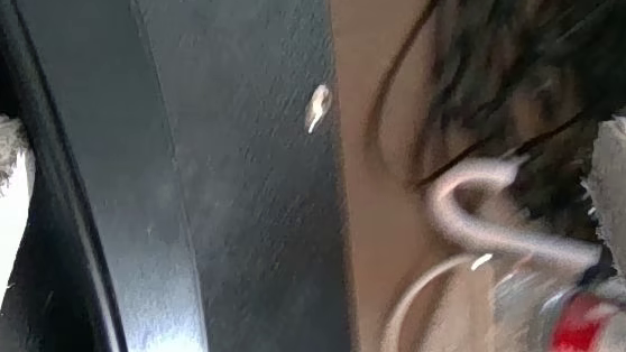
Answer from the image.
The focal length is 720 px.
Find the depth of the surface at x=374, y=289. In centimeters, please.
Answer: It's about 49.5 cm away.
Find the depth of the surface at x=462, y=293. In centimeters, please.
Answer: It's about 58.0 cm away.
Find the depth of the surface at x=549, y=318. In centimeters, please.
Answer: It's about 58.1 cm away.
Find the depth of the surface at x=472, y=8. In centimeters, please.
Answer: It's about 49.9 cm away.
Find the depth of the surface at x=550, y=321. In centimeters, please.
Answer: It's about 58.0 cm away.
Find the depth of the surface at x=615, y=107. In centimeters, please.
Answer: It's about 65.1 cm away.
